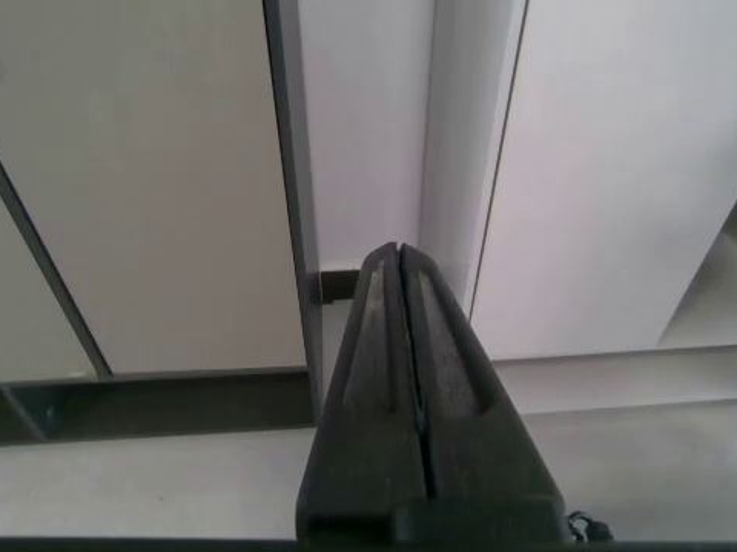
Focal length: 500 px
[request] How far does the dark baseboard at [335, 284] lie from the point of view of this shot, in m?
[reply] 0.876m
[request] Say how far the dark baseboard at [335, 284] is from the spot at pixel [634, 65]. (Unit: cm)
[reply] 57.4cm
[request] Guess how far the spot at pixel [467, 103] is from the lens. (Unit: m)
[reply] 0.495m
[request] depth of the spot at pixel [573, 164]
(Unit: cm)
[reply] 46.0cm
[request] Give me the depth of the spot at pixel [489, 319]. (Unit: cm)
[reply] 58.7cm
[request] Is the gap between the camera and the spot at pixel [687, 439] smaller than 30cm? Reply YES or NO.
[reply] NO
